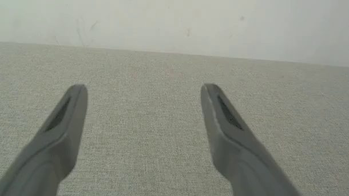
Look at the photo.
What distance separates the surface at 328,30 from the camera (cm)? Answer: 71.5 cm
In the actual world, the surface at 304,16 is how far from the surface at 297,51 (cm)? Answer: 9.7 cm
Tell which is farther away: the surface at 18,182 or the surface at 277,37. Answer: the surface at 277,37
I need to know if the surface at 333,110 is closer than 80 cm to the camera. Answer: yep
I want to know how far the surface at 108,42 is from the camera. In cm, please. Answer: 67.9 cm
How much is the distance from the surface at 108,42 to the surface at 18,182 (cm)? Answer: 64.6 cm
If I'm looking through this camera, how far away is the surface at 304,16 (cm)? Answer: 68.5 cm
